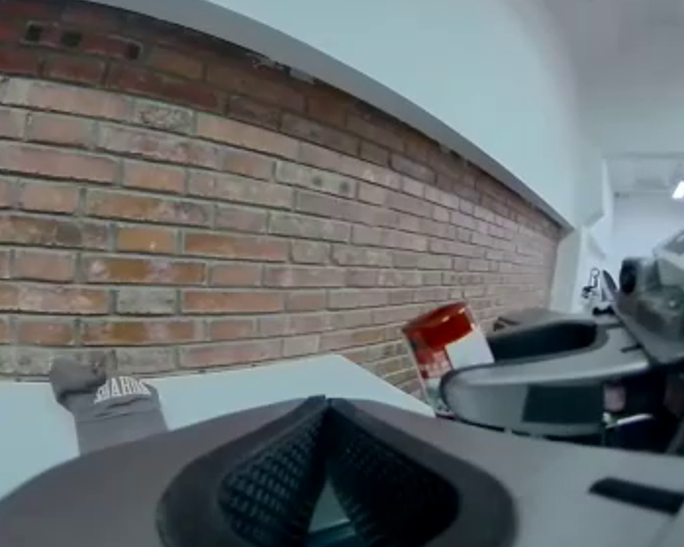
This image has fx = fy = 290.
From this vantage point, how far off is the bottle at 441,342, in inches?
6.1 in

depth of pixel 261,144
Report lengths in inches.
23.0 in

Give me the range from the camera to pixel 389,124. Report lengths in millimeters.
805 mm

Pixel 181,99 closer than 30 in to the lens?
yes

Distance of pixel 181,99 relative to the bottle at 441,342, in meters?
0.599 m

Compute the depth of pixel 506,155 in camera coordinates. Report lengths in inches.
41.7 in

